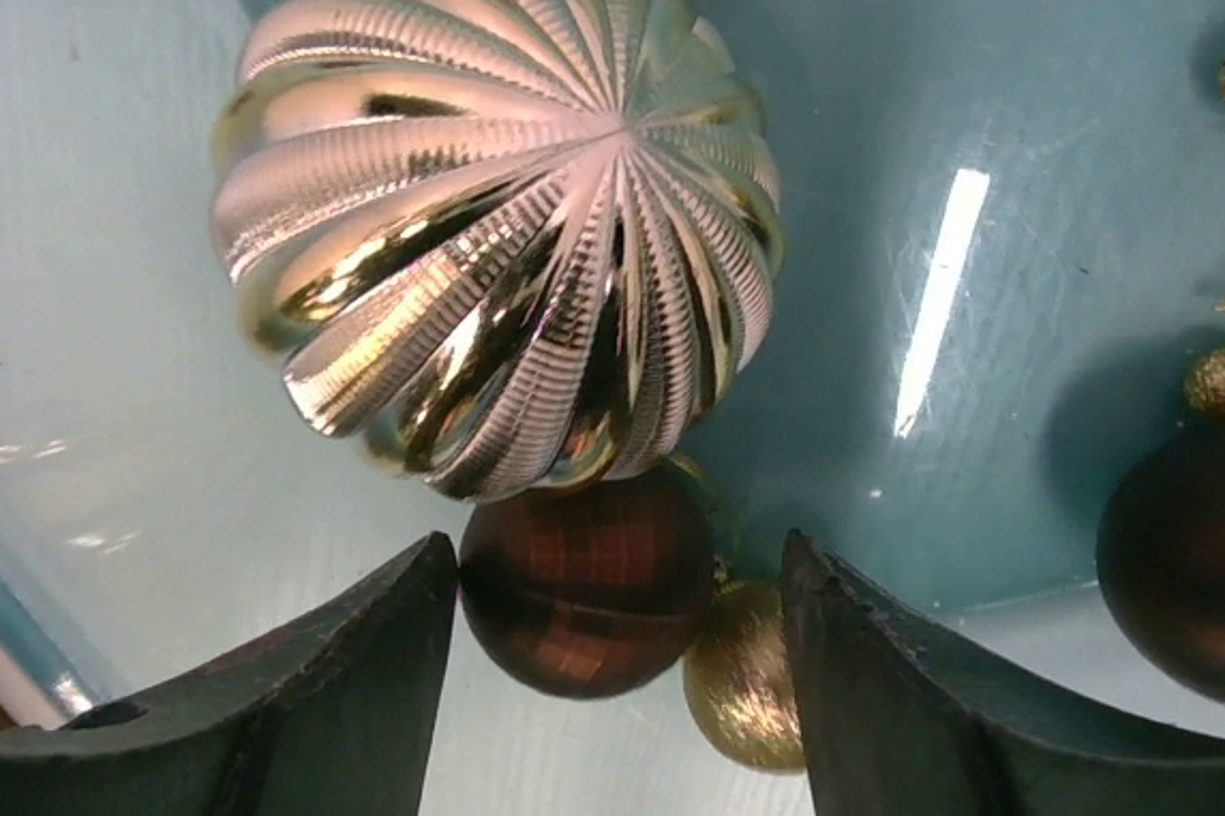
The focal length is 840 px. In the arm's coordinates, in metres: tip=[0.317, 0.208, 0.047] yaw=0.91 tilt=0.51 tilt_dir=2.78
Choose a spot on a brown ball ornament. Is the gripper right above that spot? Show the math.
Brown ball ornament: at (1213, 527)
Going straight down, the gripper lands at: (619, 551)
Offset right in the picture ~ 0.092 m
Offset up in the picture ~ 0.015 m
Picture right, in the arm's axes = (cos(yaw), sin(yaw)) = (cos(0.91), sin(0.91)) = (0.614, 0.790)
Picture up, in the arm's axes = (-sin(yaw), cos(yaw)) = (-0.790, 0.614)
Move = offset right * picture right + offset up * picture up = 0.092 * (0.614, 0.790) + 0.015 * (-0.790, 0.614) = (0.045, 0.082) m
New position = tip + move = (0.317, 0.208) + (0.045, 0.082) = (0.362, 0.290) m
Distance to move = sqrt(0.045**2 + 0.082**2) = 0.094 m
Lined up (within 0.02 m)? 0.094 >= 0.02, so no
